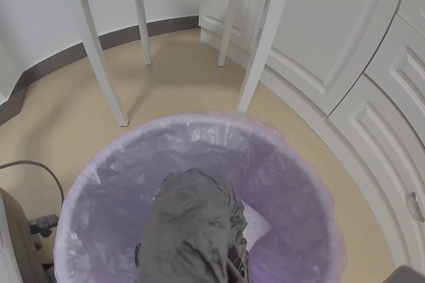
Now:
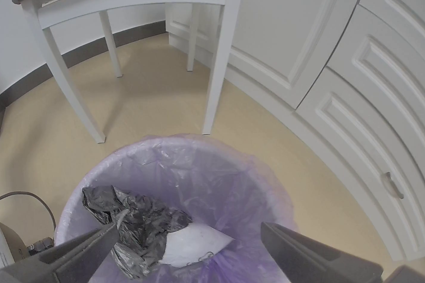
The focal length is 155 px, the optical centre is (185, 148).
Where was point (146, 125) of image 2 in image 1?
[173, 114]
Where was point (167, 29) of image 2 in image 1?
[200, 24]
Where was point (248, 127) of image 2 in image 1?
[278, 128]
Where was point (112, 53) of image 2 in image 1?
[144, 40]
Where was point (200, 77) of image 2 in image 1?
[231, 73]
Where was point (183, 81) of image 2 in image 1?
[213, 75]
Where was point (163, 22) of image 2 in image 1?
[196, 17]
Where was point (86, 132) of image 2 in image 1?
[109, 113]
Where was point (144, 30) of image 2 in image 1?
[176, 22]
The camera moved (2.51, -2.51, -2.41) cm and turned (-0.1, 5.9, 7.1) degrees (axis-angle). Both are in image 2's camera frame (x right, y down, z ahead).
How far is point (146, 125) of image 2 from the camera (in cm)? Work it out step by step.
Match in image 1: (173, 114)
Lens distortion: small
Corrected for the turn = (173, 114) rotated by (0.1, -5.9, -7.1) degrees = (153, 116)
Disparity in y = 116 − 125 = -9 px, too small to triangulate
Estimated depth ≈ 49.9 cm
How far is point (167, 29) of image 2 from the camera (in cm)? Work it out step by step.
Match in image 1: (200, 24)
Lens distortion: too large to triangulate
Estimated depth ≈ 74.2 cm
